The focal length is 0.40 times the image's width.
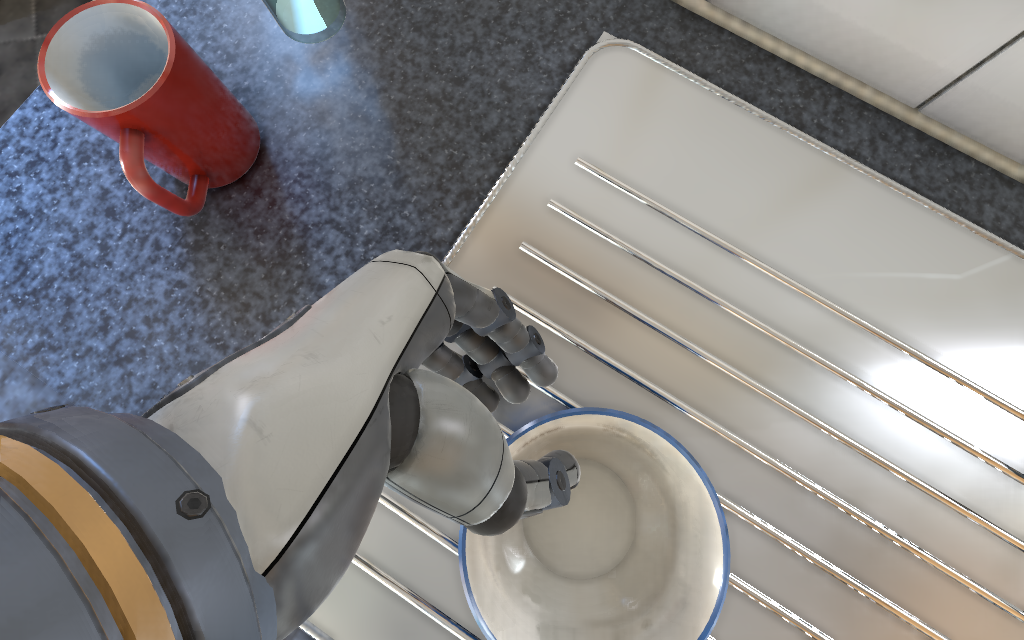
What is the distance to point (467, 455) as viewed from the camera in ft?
0.336

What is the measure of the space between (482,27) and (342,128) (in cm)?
14.2

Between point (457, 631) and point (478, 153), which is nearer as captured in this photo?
point (457, 631)

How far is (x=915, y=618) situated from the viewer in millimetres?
276

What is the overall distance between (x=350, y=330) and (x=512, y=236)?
0.781 ft

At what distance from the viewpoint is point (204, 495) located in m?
0.058

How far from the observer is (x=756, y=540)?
28.6cm

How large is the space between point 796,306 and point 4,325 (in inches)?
22.58

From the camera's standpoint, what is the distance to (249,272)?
1.053 feet

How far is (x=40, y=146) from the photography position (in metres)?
0.339

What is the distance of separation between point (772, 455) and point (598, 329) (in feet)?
0.474

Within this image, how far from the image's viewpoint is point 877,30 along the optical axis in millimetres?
303

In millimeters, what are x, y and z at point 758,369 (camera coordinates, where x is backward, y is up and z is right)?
(-305, -35, 173)

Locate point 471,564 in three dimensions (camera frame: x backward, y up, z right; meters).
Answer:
(-0.234, -0.132, -0.022)

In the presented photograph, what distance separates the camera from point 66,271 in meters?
0.321

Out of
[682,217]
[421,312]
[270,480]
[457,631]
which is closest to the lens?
[270,480]

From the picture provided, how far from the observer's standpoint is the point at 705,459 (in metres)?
0.295

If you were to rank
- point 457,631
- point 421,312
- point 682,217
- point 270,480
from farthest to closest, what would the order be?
point 682,217 > point 457,631 > point 421,312 > point 270,480

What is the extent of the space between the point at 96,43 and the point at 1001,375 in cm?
63.6

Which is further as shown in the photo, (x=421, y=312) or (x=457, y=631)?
(x=457, y=631)

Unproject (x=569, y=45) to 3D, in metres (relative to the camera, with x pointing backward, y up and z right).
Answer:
(-0.353, 0.223, 0.047)

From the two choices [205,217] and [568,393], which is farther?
[205,217]

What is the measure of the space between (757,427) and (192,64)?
429mm
